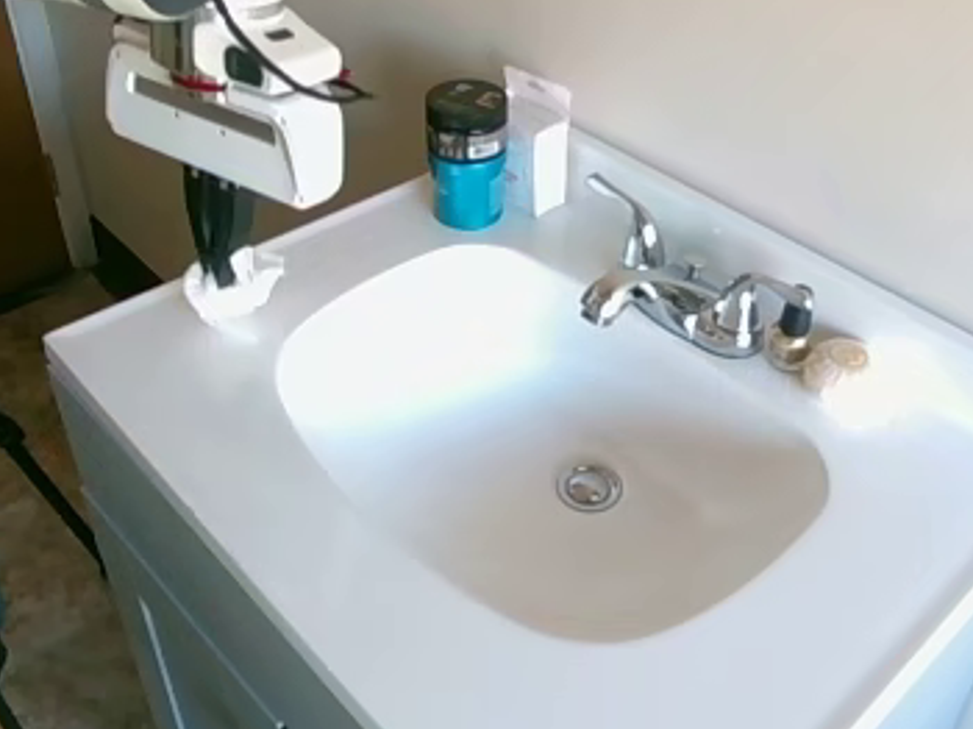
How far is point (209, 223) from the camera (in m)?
0.79
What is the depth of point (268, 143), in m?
0.72
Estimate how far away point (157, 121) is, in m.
0.77
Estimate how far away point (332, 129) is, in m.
0.72
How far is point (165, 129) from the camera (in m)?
0.77
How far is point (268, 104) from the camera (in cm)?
69.4
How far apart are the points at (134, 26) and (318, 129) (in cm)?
17.9
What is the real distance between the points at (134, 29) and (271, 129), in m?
0.15
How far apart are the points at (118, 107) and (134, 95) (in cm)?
2.3
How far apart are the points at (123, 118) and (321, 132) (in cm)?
18.1
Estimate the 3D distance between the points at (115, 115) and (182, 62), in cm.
12.5
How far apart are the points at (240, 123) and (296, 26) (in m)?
0.08
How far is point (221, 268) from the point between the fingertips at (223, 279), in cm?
2.3
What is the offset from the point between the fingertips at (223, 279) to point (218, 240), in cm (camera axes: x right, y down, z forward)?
0.5, -2.9, -2.9
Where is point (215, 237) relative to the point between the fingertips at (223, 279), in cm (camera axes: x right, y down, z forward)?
0.3, -3.1, -2.9
